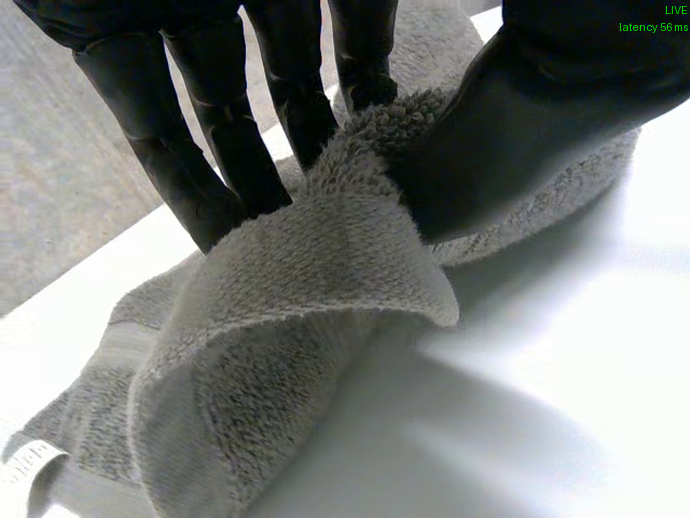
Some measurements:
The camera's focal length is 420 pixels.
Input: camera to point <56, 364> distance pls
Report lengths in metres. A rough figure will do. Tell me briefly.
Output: Looking through the camera, point <56, 364> is about 0.40m away.
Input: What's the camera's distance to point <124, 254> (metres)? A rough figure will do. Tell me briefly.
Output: In this image, the depth of point <124, 254> is roughly 0.57m.
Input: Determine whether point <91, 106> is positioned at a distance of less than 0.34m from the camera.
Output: No.
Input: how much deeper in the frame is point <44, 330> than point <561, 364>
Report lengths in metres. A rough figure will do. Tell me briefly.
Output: Relative to the camera, point <44, 330> is deeper than point <561, 364> by 0.32m.
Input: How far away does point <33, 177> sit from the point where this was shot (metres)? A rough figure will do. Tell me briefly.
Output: Relative to the camera, point <33, 177> sits at a depth of 0.62m.
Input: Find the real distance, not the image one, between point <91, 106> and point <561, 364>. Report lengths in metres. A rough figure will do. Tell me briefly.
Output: The estimated distance from point <561, 364> to point <91, 106> is 0.74m.
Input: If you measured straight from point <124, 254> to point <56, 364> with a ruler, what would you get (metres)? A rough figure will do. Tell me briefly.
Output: The distance separating point <124, 254> and point <56, 364> is roughly 0.21m.
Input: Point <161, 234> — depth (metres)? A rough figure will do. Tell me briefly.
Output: Seen from the camera, point <161, 234> lies at a depth of 0.57m.
